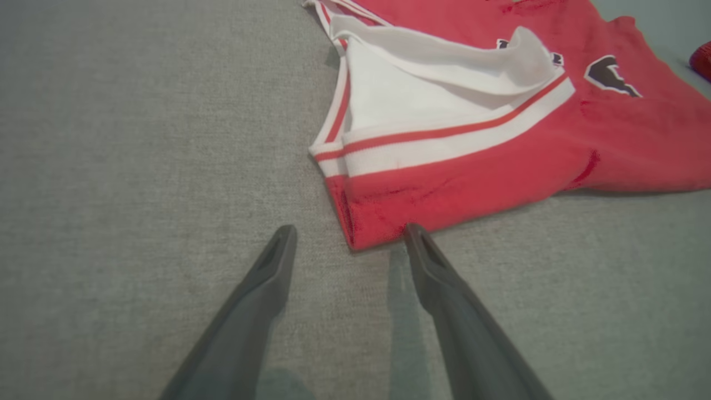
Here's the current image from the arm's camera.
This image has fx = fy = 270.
Would you say pixel [268, 128] lies more than 10 in from where the camera is? Yes or no?
No.
How far away from the viewer does pixel [216, 234] sit, in inches? Just the number.
3.9
Which would the camera see as farther away: pixel [506, 360] or pixel [281, 359]?
pixel [281, 359]
the camera and pixel [86, 219] less than 3 in apart? Yes or no?
No.
Give the depth of pixel [344, 218] relative to the camera. [inches] Just the number.
4.2
camera to pixel [116, 324] distance pls
[inches] Just the number.
3.2
Tell me the distance between pixel [116, 324] and pixel [281, 359]. [inches] Just the number.
2.0
